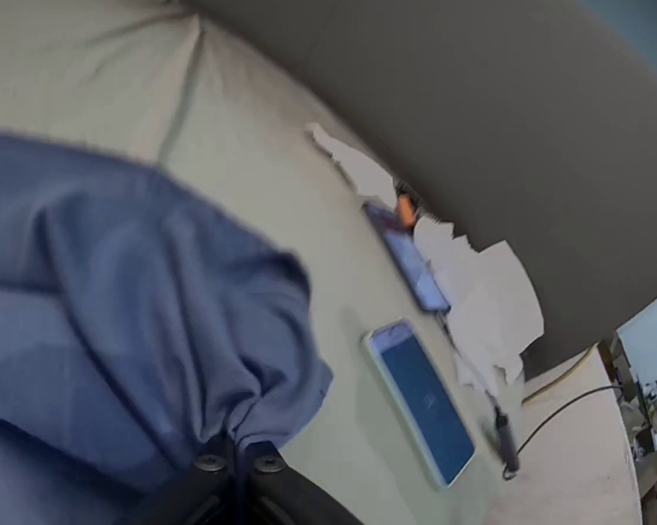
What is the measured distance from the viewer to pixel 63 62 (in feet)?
0.754

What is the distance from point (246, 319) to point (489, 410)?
1.047 ft

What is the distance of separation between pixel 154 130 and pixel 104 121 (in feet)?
0.149

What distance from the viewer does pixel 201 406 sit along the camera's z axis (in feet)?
0.383

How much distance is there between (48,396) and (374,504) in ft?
0.645

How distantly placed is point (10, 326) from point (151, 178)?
13.2cm

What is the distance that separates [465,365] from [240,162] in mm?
315

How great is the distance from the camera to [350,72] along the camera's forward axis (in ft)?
1.938

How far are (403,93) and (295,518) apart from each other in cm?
61.7

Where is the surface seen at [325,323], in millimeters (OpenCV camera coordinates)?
(-1, 44, 240)

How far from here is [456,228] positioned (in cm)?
54.6

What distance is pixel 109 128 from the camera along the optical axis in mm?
215

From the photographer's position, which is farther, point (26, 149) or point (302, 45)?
point (302, 45)

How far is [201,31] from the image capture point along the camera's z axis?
520 millimetres

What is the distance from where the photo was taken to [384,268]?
0.348 meters

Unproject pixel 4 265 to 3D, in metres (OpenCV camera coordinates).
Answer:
(-0.150, -0.003, 0.105)

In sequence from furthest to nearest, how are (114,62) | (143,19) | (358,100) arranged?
1. (358,100)
2. (143,19)
3. (114,62)

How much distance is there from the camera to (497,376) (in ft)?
1.260

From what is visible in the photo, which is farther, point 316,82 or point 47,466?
point 316,82

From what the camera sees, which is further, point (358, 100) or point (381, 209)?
point (358, 100)

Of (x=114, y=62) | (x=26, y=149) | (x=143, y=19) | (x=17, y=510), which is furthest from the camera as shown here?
(x=143, y=19)

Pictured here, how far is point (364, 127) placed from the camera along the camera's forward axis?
60.7cm

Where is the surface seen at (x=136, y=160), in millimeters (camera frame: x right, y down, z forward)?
(-136, -79, 209)
